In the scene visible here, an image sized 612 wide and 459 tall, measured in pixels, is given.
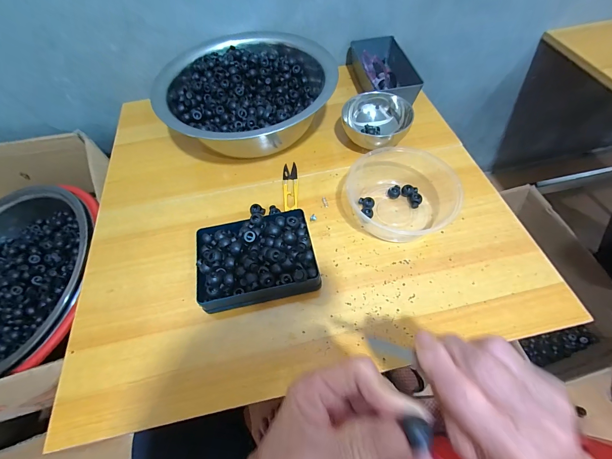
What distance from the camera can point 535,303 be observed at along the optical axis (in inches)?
13.26

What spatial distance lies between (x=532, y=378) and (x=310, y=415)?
0.455ft

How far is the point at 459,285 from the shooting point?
1.165 ft

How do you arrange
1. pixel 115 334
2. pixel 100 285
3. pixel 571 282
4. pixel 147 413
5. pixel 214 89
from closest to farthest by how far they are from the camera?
1. pixel 147 413
2. pixel 115 334
3. pixel 100 285
4. pixel 214 89
5. pixel 571 282

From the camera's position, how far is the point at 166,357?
0.326 metres

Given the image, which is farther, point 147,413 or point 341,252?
point 341,252

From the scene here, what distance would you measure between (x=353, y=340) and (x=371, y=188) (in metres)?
0.223

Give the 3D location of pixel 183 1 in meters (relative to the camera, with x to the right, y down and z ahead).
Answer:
(-0.205, -0.382, 0.483)

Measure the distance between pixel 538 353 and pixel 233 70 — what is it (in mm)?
896

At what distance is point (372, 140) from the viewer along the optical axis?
460 mm

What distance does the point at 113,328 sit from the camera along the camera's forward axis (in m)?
0.345

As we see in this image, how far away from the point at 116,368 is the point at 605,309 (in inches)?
38.14

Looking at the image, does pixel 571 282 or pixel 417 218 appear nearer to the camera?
pixel 417 218

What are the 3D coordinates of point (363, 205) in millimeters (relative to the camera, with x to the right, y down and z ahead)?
(84, -35, 418)

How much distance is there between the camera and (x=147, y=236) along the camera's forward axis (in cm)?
40.9

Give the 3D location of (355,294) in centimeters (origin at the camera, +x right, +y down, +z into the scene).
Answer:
(6.1, 8.0, 35.6)

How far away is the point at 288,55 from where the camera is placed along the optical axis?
54.0cm

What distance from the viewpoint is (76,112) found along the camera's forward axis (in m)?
0.599

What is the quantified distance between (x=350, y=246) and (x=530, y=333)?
221mm

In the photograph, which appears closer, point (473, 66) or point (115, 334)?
point (115, 334)

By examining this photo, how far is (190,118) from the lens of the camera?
1.527ft

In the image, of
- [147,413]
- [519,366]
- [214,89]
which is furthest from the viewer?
[214,89]

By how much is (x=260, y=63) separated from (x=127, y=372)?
500 mm
